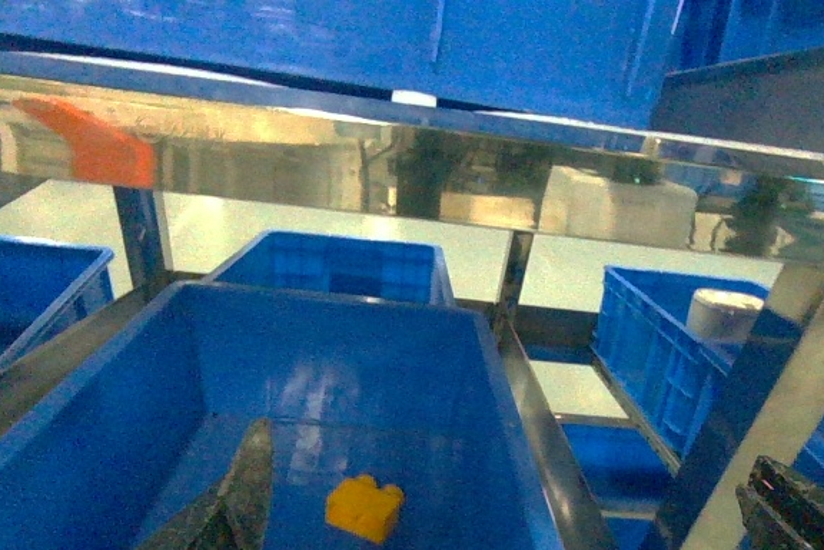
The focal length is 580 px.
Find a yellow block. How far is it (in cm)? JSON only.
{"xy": [365, 509], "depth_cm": 55.6}
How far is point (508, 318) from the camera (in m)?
1.129
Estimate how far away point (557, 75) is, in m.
0.284
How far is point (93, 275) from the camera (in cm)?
110.8
